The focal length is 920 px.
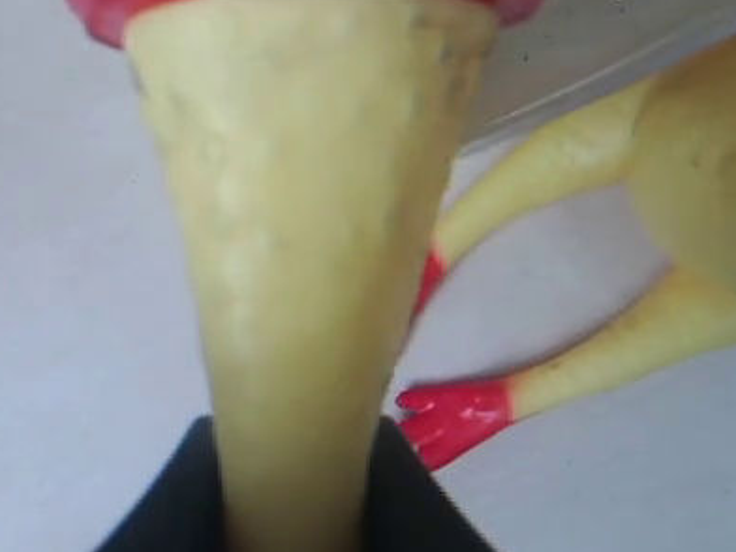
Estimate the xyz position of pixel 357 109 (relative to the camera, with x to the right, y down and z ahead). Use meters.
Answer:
(-0.001, -0.016, 0.087)

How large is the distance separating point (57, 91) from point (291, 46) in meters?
0.24

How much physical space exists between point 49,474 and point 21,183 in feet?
0.32

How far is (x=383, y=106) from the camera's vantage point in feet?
0.29

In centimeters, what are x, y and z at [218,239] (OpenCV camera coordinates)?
(-1.5, -0.4, 9.2)

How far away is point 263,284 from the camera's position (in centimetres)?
9.1

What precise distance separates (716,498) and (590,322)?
6.6 centimetres

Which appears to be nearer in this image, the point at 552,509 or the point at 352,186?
the point at 352,186

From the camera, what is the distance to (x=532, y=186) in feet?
0.93

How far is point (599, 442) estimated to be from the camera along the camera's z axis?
303 mm

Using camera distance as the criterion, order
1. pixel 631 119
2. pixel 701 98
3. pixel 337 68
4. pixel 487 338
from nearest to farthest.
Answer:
pixel 337 68 → pixel 701 98 → pixel 631 119 → pixel 487 338

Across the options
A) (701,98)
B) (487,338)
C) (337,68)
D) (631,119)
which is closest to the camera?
(337,68)

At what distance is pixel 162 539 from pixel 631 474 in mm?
243

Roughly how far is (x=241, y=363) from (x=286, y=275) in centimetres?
1.1

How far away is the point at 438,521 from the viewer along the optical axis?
0.298 feet

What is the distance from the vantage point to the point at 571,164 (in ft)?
0.92

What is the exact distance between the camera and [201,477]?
9.7cm

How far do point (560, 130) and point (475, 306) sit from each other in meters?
0.06

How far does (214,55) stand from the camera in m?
0.09

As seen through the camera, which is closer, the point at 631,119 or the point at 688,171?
the point at 688,171

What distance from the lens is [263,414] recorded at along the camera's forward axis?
3.70 inches

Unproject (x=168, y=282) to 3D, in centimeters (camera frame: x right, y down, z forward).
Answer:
(-6.6, 0.2, 30.3)

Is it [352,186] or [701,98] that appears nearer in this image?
[352,186]
